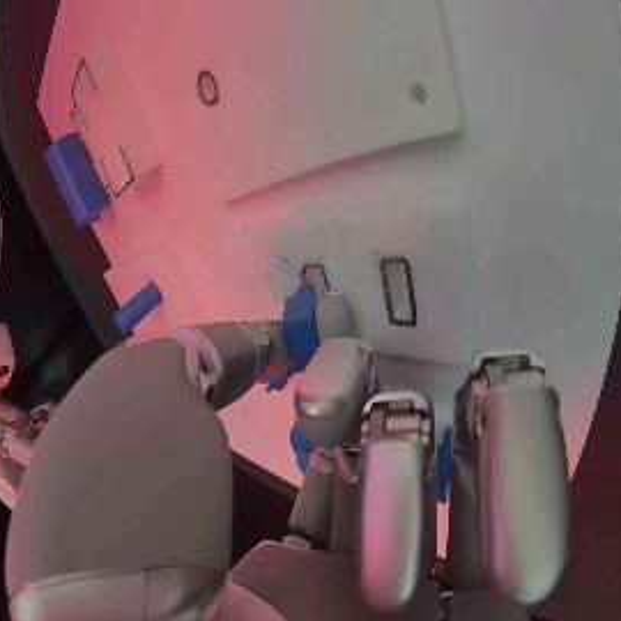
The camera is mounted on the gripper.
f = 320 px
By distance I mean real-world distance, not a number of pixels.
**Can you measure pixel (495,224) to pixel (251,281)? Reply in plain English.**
Roughly 122 millimeters in a straight line.

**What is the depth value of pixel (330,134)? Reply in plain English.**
102 millimeters or so.

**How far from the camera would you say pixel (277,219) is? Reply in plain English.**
It's roughly 142 millimeters from the lens.

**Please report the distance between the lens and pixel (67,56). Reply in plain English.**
Around 161 millimeters.

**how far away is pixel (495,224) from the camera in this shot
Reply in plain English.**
Around 91 millimeters.

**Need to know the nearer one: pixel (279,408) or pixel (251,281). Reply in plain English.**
Pretty sure it's pixel (251,281).

